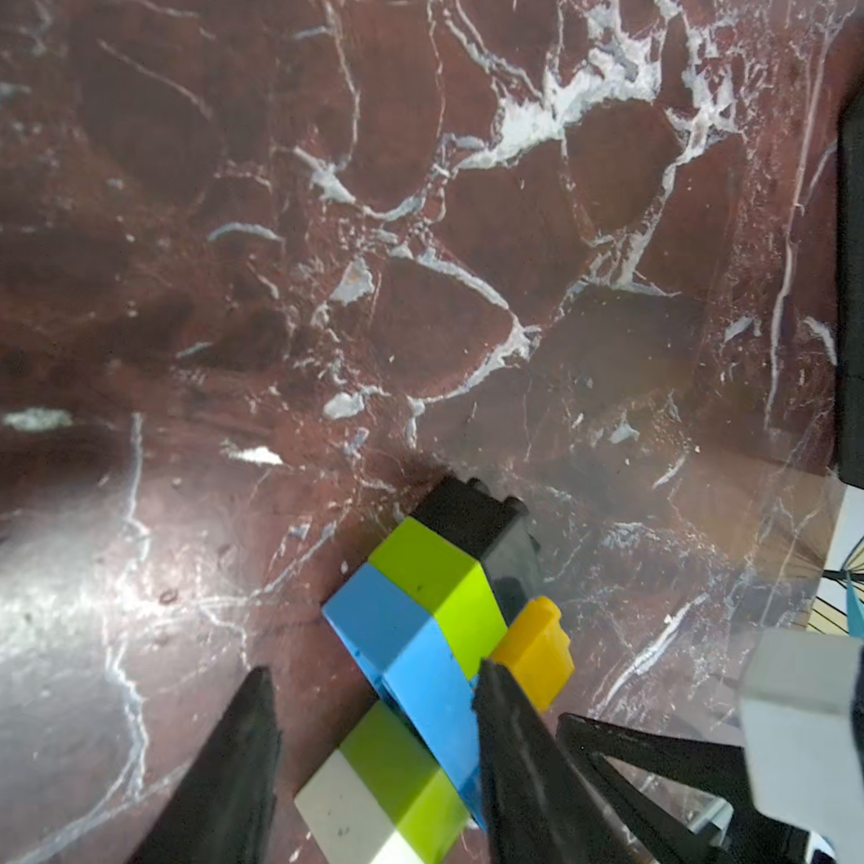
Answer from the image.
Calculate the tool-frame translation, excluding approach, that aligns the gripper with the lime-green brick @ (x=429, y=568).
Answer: Right: 0.6 in and down: 1.2 in.
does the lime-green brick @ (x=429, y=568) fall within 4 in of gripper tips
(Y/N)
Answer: Y.
